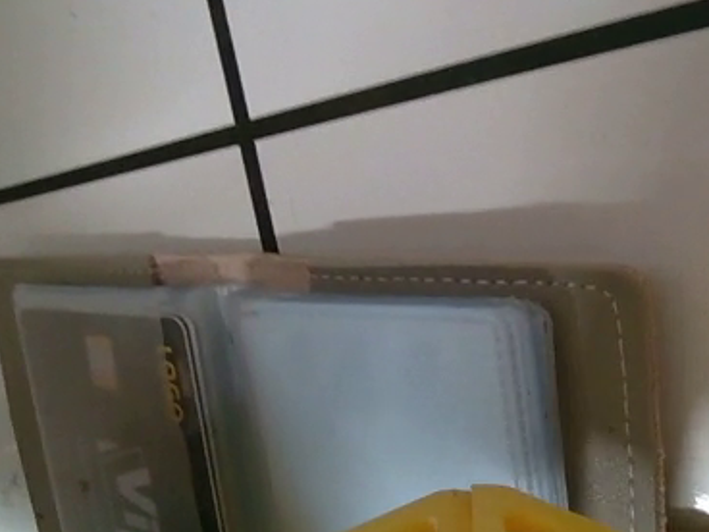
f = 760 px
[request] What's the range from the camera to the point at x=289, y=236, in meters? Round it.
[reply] 0.14
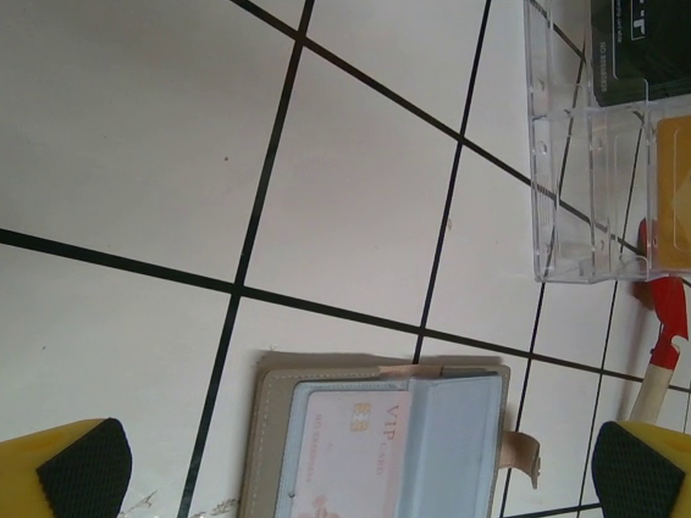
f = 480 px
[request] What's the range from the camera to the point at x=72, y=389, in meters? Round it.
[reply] 0.15
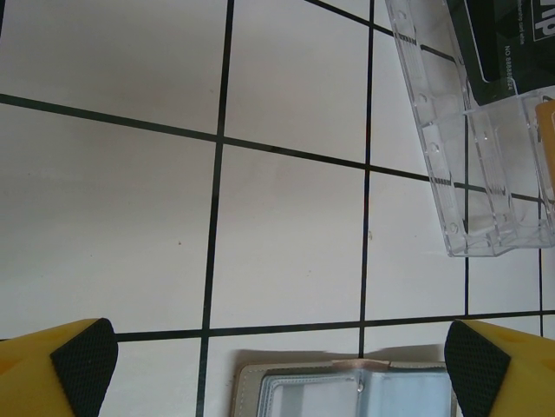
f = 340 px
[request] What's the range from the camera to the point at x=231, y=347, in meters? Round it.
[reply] 0.18
